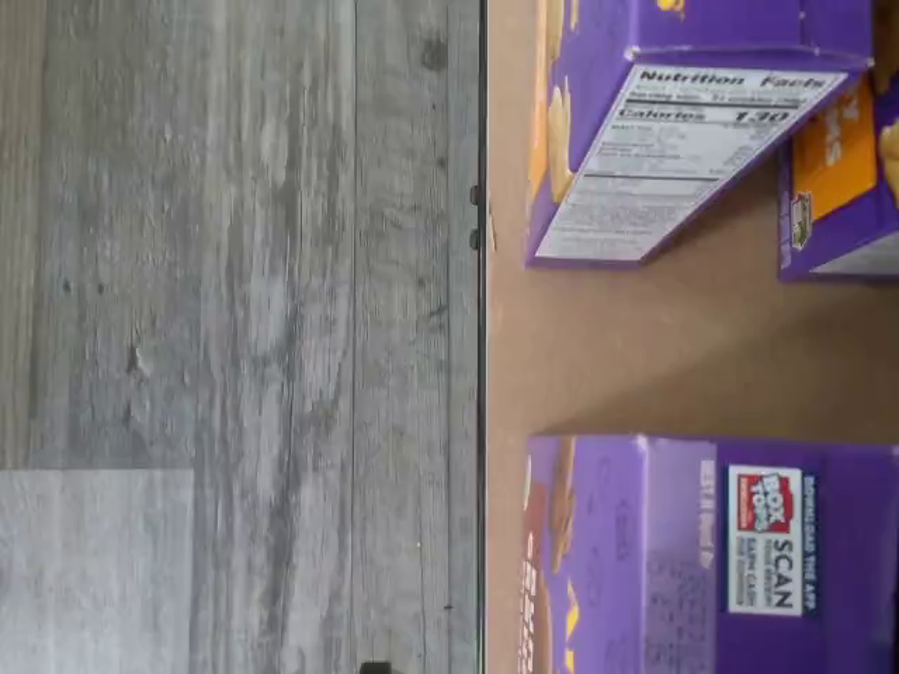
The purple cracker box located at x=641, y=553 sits 15 cm from the camera.
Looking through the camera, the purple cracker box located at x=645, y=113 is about 18 cm away.
